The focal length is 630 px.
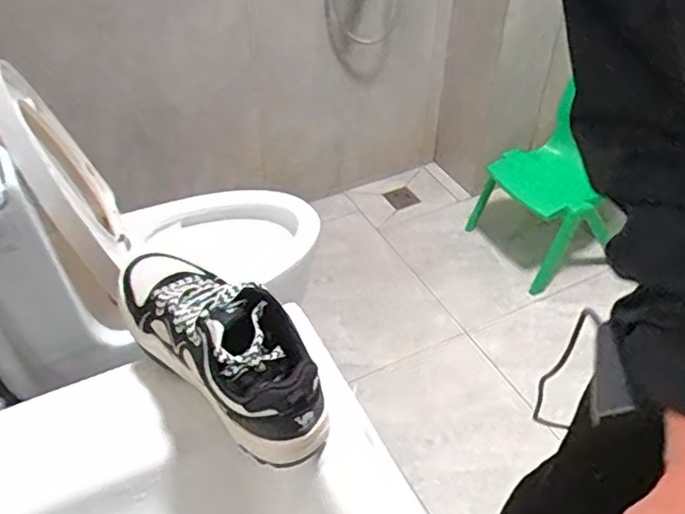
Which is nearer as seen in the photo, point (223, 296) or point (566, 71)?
point (223, 296)

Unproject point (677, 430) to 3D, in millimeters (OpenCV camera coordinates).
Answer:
(208, 108, 389)

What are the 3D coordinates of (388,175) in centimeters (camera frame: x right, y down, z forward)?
(15.3, -27.4, 209.5)

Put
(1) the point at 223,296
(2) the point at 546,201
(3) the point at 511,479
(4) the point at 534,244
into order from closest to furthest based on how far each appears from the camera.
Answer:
(1) the point at 223,296
(3) the point at 511,479
(2) the point at 546,201
(4) the point at 534,244

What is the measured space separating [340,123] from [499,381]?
0.836m

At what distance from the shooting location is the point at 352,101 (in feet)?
5.896

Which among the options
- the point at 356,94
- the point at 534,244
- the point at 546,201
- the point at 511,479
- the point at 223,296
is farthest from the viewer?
the point at 534,244

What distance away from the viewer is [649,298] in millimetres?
406

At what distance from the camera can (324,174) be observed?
1907 mm

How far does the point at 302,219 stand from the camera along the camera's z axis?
136.4cm

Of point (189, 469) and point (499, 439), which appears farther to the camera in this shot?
point (499, 439)

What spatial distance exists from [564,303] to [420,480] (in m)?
0.675

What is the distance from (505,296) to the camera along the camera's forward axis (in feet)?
5.755

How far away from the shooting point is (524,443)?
1.353 m

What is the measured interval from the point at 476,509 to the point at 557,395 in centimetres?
31.4

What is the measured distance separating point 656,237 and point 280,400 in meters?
0.295

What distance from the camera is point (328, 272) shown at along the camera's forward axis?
1.720 metres

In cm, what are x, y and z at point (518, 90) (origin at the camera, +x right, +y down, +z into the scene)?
(49.3, -46.7, 175.4)

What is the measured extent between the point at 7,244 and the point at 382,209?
125.8 centimetres

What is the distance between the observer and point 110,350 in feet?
3.638

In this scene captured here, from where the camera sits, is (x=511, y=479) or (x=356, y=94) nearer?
(x=511, y=479)

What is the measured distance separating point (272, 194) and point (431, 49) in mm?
819

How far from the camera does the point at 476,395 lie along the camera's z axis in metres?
1.519
